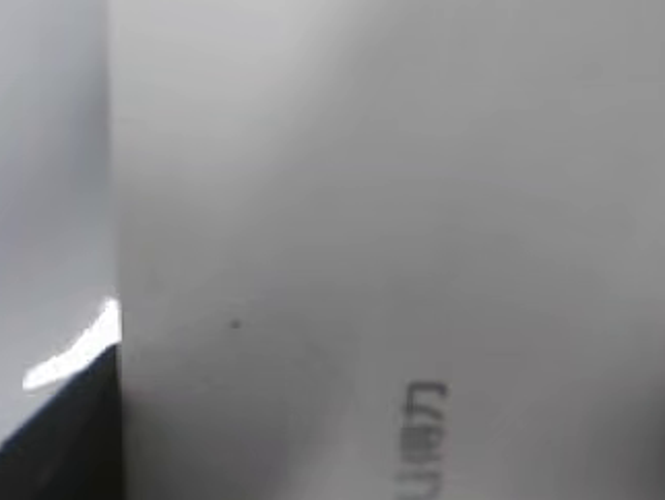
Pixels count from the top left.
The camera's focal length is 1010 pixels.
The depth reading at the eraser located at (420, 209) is ten centimetres.
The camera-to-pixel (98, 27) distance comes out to thirteen centimetres.
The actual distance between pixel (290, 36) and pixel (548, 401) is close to five centimetres.
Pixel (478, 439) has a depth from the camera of eleven centimetres.
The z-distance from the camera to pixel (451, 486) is eleven centimetres.
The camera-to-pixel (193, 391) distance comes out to eleven centimetres.
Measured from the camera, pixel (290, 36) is ten centimetres away.
